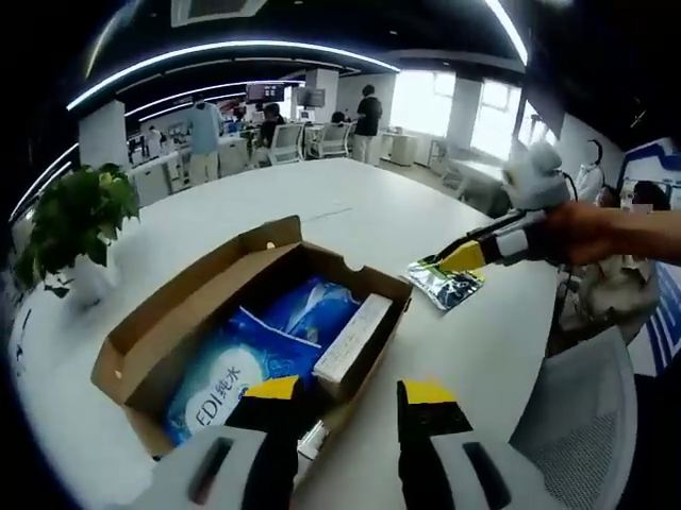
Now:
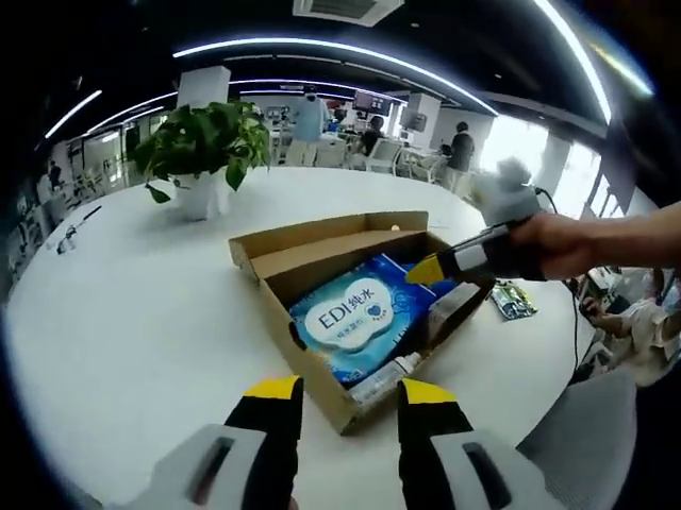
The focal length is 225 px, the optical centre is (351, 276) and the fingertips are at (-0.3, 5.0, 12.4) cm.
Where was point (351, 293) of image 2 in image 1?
[217, 378]
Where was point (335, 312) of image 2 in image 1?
[208, 407]
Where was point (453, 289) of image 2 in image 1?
[353, 316]
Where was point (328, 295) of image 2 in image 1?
[196, 385]
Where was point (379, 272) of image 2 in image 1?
[242, 335]
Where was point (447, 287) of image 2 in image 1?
[343, 319]
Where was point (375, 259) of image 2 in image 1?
[232, 320]
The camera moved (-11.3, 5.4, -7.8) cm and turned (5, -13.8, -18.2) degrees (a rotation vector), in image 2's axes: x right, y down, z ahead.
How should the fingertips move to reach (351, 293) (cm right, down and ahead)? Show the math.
Match in image 1: (217, 378)
Lens distortion: too large to triangulate
Depth by eye ≈ 27.2 cm
Right of the camera = (x - centre x) × depth / focal length = (351 - 351) × 27.2 / 225 = 0.0 cm
Down from the camera = (y - centre y) × depth / focal length = (293 - 276) × 27.2 / 225 = 2.1 cm
From the fingertips = (right, down, depth) - fingertips = (0.0, 2.1, 27.2) - (-0.3, 5.0, 12.4) = (0.3, -2.9, 14.8) cm
Between the fingers? no
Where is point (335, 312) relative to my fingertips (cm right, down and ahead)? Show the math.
Match in image 1: (208, 407)
Lens distortion: too large to triangulate
Depth by eye ≈ 25.5 cm
Right of the camera = (x - centre x) × depth / focal length = (335 - 351) × 25.5 / 225 = -1.8 cm
Down from the camera = (y - centre y) × depth / focal length = (312 - 276) × 25.5 / 225 = 4.1 cm
From the fingertips = (right, down, depth) - fingertips = (-1.8, 4.1, 25.5) - (-0.3, 5.0, 12.4) = (-1.5, -0.9, 13.1) cm
Between the fingers? no
